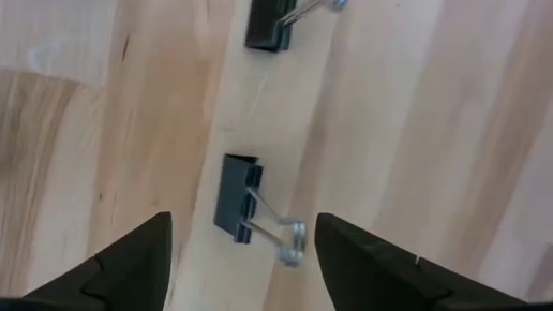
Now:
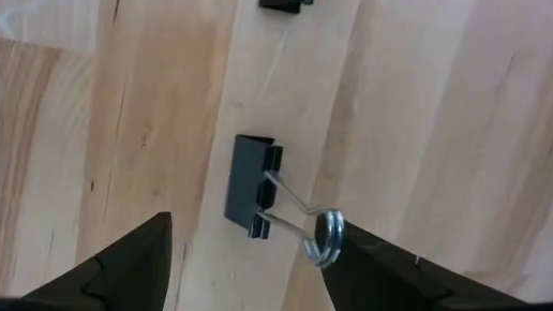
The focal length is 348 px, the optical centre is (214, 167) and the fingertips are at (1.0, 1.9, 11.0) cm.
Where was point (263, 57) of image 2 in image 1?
[248, 89]
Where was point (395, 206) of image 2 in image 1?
[365, 215]
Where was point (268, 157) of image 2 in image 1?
[250, 174]
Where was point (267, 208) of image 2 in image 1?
[249, 217]
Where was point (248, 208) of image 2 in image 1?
[233, 217]
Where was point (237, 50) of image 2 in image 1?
[226, 84]
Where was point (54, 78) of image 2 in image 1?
[71, 106]
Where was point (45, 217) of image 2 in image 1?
[60, 221]
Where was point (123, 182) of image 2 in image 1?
[128, 193]
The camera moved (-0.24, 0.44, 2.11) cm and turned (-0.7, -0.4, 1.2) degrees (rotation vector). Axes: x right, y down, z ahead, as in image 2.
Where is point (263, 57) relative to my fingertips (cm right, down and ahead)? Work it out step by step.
Same point in image 1: (248, 89)
Lens distortion: small
Corrected for the turn = (248, 89) rotated by (0.7, 0.4, -1.2) degrees = (249, 84)
Disparity in y = 84 − 57 = 27 px
Pixels from centre = 84 − 167 = -83 px
Depth = (focal length × move down − pixels from centre × move ahead) / disparity = (348 × 0.44 − (-83) × 2.11) / 27 = (153.12 − (-175.13)) / 27 = 328.25 / 27 = 12.2 cm
Right of the camera = (x − centre x) × depth / focal length = (263 − 214) × 12.2 / 348 = 1.7 cm
Down from the camera = (y − centre y) × depth / focal length = (57 − 167) × 12.2 / 348 = -3.9 cm
From the fingertips = (right, down, depth) − fingertips = (1.7, -3.9, 12.2) − (1.0, 1.9, 11.0) = (0.7, -5.8, 1.2) cm
Between the fingers? no
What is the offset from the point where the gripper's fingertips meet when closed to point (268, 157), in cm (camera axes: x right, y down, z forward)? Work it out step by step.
Same point in image 1: (250, 174)
Lens distortion: small
Corrected for the turn = (250, 174) rotated by (0.7, 0.4, -1.2) degrees = (253, 169)
Disparity in x = 253 − 268 = -15 px
Pixels from centre = 253 − 214 = 39 px
Depth = (focal length × move right − pixels from centre × move ahead) / disparity = (348 × (-0.24) − 39 × 2.11) / (-15) = (-83.52 − 82.29) / (-15) = -165.81 / (-15) = 11.1 cm
Right of the camera = (x − centre x) × depth / focal length = (268 − 214) × 11.1 / 348 = 1.7 cm
Down from the camera = (y − centre y) × depth / focal length = (157 − 167) × 11.1 / 348 = -0.3 cm
From the fingertips = (right, down, depth) − fingertips = (1.7, -0.3, 11.1) − (1.0, 1.9, 11.0) = (0.7, -2.2, 0.1) cm
Between the fingers? no
